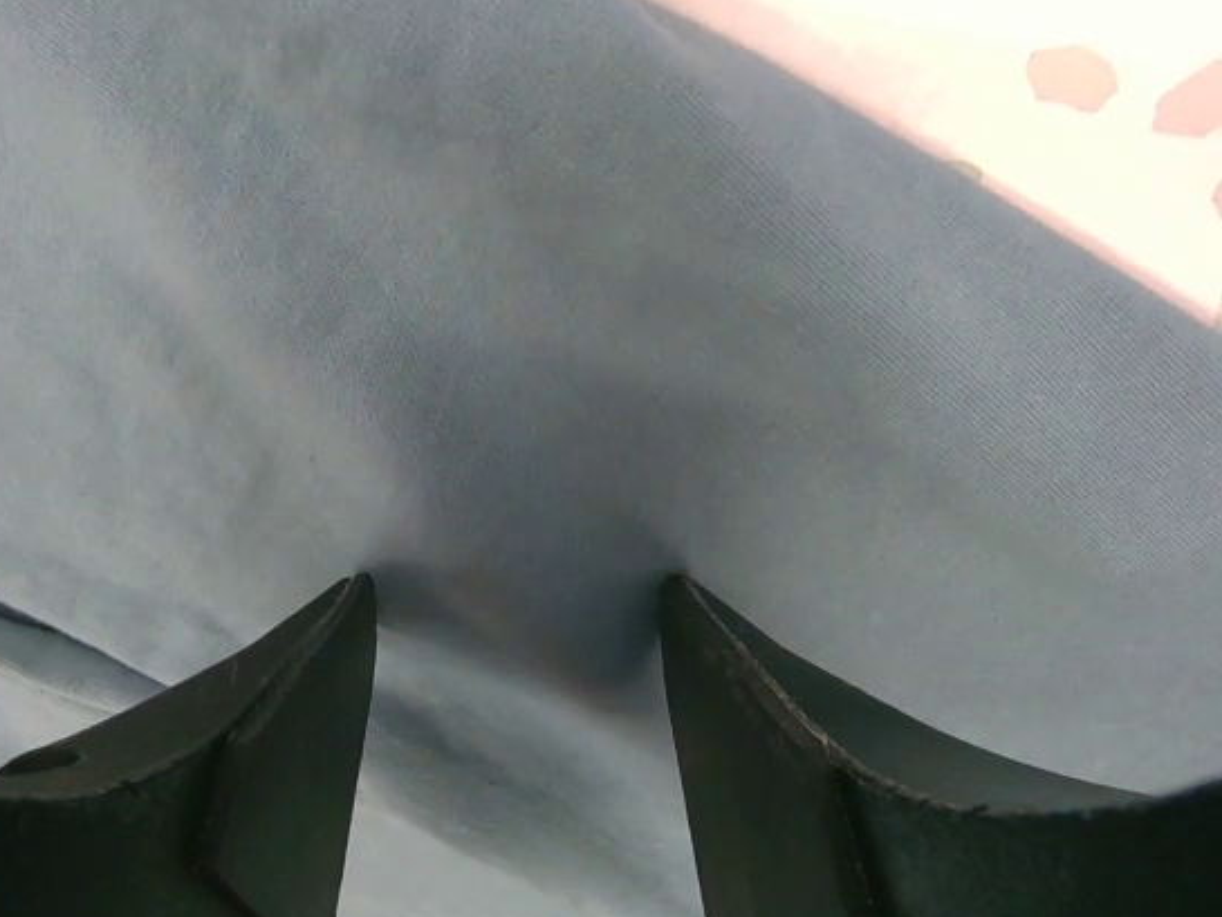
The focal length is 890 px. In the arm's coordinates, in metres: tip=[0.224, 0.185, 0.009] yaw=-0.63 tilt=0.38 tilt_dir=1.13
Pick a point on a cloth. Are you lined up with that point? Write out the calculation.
Cloth: at (234, 272)
Where the gripper would land: (516, 597)
Error right in the image ~ -0.040 m
Error up in the image ~ 0.055 m
Image right, in the arm's axes = (cos(yaw), sin(yaw)) = (cos(-0.63), sin(-0.63)) = (0.808, -0.589)
Image up, in the arm's axes = (-sin(yaw), cos(yaw)) = (0.589, 0.808)
Move = error right * image right + error up * image up = -0.040 * (0.808, -0.589) + 0.055 * (0.589, 0.808) = (0.000, 0.068) m
Goal = tip + move = (0.224, 0.185) + (0.000, 0.068) = (0.224, 0.253) m
Length of the move = sqrt(0.000**2 + 0.068**2) = 0.068 m
Lined up (within 0.02 m)? 0.068 >= 0.02, so no
